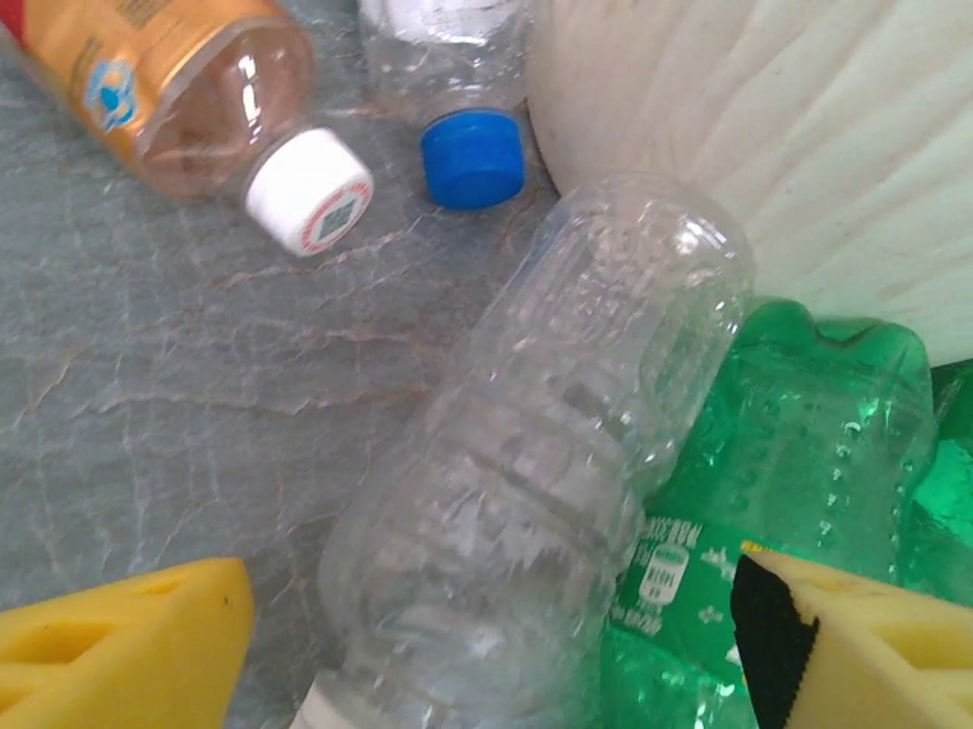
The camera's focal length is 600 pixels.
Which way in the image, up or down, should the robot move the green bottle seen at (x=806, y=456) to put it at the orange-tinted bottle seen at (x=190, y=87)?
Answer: up
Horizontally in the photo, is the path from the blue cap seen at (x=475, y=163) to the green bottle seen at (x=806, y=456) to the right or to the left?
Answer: right
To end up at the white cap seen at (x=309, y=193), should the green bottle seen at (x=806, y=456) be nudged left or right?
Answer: left
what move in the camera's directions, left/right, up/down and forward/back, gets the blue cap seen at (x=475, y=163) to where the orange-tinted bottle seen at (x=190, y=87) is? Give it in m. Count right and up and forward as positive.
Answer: (-0.066, 0.007, -0.032)
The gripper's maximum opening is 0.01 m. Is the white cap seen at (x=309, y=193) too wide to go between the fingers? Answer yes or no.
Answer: yes
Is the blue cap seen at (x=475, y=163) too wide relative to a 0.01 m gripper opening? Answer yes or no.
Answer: yes
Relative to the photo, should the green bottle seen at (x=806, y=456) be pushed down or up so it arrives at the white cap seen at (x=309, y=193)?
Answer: up
